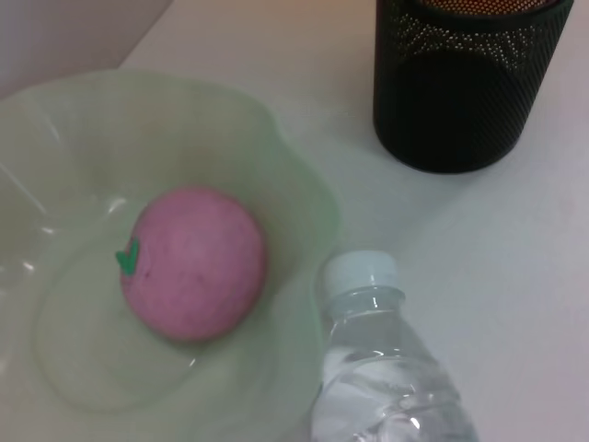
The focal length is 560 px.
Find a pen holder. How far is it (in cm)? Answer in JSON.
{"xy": [461, 68], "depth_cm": 22.7}
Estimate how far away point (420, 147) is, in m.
0.280
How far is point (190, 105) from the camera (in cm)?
27.4
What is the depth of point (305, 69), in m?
0.339
